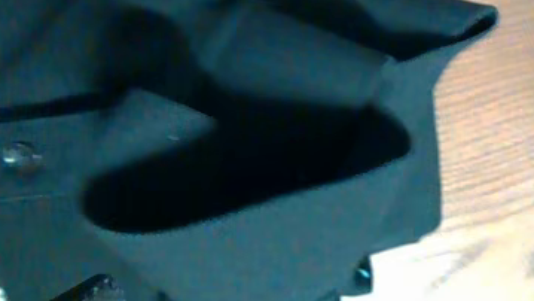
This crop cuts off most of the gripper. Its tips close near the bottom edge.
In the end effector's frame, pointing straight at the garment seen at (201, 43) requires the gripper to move up.
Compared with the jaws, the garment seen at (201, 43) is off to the left.
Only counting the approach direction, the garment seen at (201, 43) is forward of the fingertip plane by 102 millimeters.
